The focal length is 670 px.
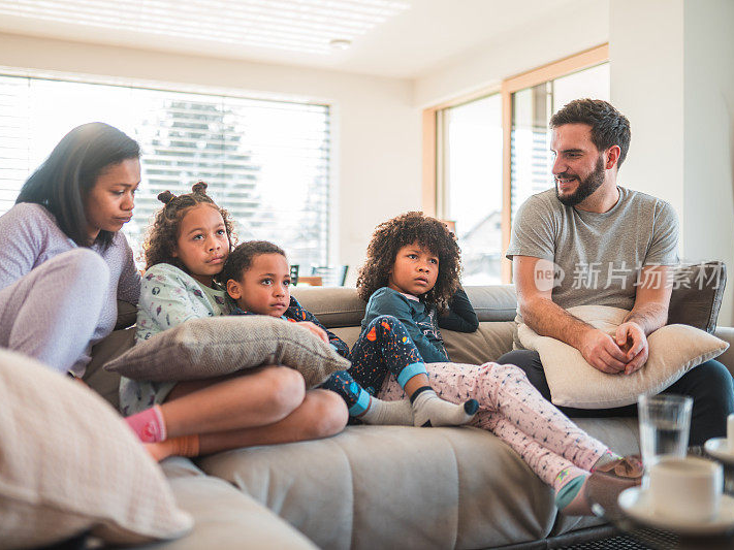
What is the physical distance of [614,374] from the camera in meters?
1.71

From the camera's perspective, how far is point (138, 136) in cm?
555

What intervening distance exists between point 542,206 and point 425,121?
14.6 feet

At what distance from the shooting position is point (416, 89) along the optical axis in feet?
21.0

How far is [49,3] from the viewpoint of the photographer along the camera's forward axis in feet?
14.4

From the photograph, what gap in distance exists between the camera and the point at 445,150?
6.35m

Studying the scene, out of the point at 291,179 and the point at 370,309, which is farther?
the point at 291,179

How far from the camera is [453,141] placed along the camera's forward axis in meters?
6.26

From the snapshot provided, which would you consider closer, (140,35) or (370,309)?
(370,309)

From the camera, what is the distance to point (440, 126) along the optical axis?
20.9ft

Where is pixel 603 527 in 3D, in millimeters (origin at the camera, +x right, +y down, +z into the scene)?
(568, 608, 1618)

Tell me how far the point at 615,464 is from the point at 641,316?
828mm

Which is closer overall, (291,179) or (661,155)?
(661,155)

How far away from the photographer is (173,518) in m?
0.78

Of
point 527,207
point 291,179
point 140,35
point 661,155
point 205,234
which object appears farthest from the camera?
point 291,179

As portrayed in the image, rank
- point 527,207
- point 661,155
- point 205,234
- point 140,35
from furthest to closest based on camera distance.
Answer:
point 140,35, point 661,155, point 527,207, point 205,234

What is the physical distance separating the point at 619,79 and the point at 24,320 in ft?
12.0

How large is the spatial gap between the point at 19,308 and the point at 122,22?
4040mm

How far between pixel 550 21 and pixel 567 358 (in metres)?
3.70

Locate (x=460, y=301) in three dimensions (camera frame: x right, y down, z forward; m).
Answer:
(0.32, 0.09, 2.28)

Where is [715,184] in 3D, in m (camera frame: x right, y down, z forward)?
(1.92, -0.50, 3.72)

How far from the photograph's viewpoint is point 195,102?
571 cm

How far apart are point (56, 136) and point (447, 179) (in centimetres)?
344
